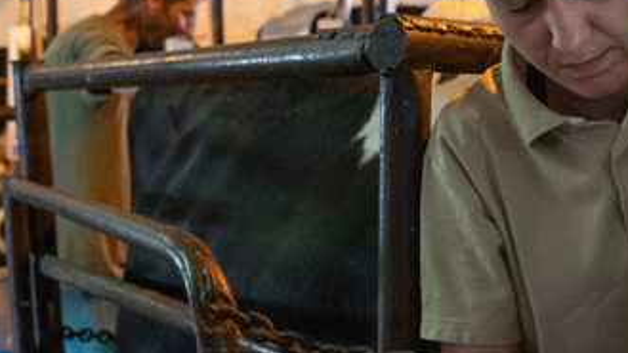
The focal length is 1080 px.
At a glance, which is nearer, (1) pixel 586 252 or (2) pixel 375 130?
(1) pixel 586 252

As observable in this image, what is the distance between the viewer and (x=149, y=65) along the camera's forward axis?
1447mm

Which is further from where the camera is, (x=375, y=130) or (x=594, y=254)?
(x=375, y=130)

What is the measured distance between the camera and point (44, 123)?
1.97m

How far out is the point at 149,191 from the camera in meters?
2.28

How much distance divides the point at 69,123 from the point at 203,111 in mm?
604

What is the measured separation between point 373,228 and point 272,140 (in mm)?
386

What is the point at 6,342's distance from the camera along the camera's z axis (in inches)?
135

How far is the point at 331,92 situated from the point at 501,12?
1.01 m

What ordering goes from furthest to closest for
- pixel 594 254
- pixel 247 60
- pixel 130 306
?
1. pixel 130 306
2. pixel 247 60
3. pixel 594 254

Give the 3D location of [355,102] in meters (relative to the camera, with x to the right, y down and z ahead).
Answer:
(0.07, -0.13, 1.84)

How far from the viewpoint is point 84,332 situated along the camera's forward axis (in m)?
1.95

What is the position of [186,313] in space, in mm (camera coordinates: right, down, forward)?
(-141, 154, 1241)

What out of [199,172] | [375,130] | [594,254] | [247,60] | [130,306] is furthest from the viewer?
[199,172]

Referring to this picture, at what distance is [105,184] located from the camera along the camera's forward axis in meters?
2.66

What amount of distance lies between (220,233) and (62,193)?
0.37 metres

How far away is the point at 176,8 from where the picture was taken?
328 cm

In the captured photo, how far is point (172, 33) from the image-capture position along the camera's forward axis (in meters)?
3.29

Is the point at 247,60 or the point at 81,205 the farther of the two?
the point at 81,205

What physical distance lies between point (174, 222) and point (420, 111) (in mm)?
1179

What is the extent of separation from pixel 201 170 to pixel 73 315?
0.88 metres

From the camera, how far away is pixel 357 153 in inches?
69.7

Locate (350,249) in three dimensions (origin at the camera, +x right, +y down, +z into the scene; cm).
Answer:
(6, 11, 167)
